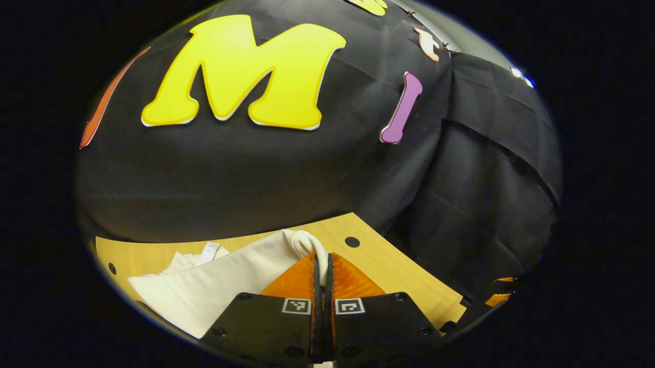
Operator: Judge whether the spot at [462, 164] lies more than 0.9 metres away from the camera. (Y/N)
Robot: N
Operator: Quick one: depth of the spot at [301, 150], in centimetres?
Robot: 36.2
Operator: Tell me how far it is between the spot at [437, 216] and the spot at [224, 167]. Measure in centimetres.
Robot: 87.5
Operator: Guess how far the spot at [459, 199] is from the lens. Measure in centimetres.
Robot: 59.5
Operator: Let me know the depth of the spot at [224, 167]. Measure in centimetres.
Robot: 28.2
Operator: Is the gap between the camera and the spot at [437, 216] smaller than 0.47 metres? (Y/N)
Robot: N
